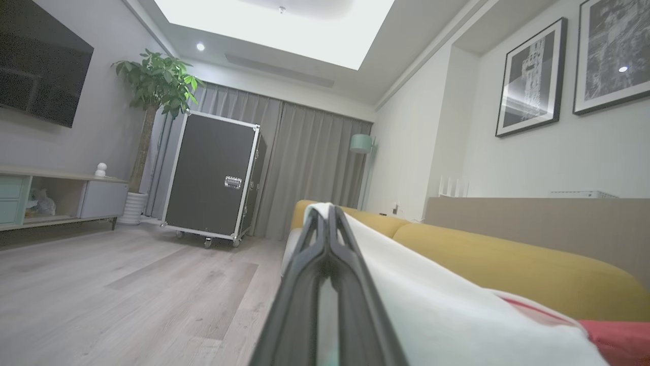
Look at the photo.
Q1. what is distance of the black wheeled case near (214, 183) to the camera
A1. 240.6 cm or so.

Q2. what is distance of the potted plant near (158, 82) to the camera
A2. 258.5 cm or so.

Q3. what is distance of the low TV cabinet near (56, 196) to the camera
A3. 185.4 cm or so.

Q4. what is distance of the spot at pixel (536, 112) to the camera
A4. 142.1 cm or so.

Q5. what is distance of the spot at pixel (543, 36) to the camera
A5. 147.3 cm or so.

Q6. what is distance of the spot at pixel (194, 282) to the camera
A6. 159.0 cm or so.

